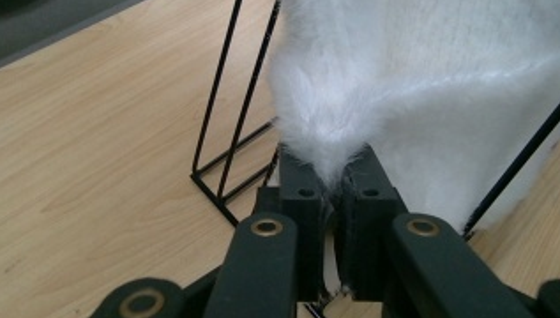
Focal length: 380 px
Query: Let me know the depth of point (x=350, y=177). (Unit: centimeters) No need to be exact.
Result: 9 cm.
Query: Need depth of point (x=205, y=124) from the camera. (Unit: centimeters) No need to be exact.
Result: Maybe 25 cm.
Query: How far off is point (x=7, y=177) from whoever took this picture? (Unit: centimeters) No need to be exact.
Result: The depth is 29 cm.
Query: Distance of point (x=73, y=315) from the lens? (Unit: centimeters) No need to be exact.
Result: 23 cm or so.
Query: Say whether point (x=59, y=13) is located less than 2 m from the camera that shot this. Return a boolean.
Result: true
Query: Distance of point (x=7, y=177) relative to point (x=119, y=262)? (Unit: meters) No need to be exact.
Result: ~0.12 m
